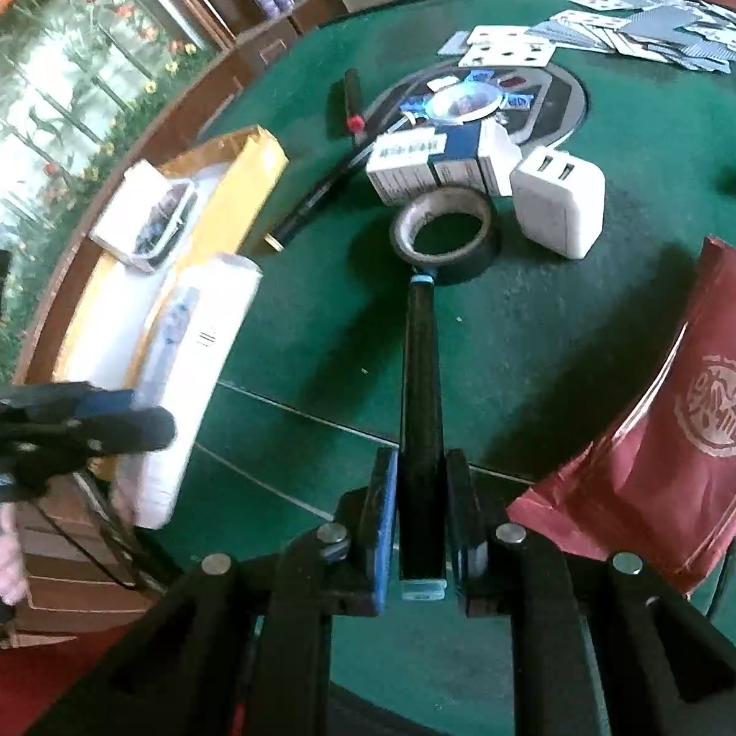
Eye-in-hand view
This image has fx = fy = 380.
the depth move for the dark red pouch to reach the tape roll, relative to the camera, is farther
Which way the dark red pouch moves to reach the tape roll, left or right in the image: left.
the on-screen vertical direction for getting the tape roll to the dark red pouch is down
